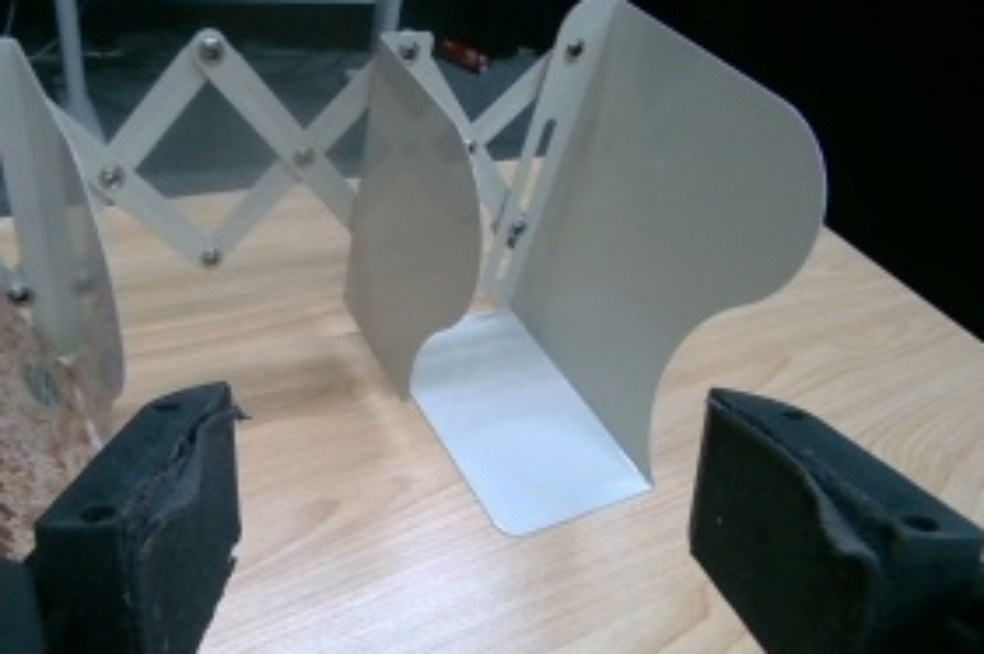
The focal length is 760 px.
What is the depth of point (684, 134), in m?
0.300
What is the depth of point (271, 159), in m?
1.712
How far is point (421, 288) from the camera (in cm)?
30.3
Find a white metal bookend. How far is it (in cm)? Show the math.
Location: (663, 229)
Edge pixels: (424, 411), (680, 39)
Span in the image = sqrt((680 - 424)**2 + (411 - 39)**2) = 452 px
Actual span ~ 19.1 cm
Distance from the camera = focal length * actual span / span in the image = 760 * 19.1 / 452 = 32.1 cm
